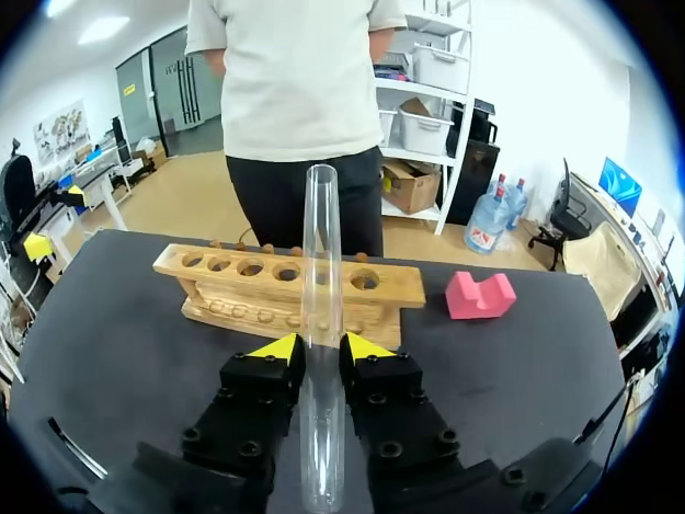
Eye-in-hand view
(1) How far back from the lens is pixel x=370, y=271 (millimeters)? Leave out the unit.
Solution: 174
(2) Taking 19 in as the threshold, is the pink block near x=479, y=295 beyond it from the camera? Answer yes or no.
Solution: no
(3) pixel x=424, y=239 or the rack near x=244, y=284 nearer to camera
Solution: rack near x=244, y=284
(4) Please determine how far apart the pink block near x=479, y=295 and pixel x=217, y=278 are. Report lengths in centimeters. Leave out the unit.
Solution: 27.4
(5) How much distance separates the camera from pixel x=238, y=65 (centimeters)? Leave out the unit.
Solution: 28.5
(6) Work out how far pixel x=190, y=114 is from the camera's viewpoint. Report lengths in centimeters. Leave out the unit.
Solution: 244.9
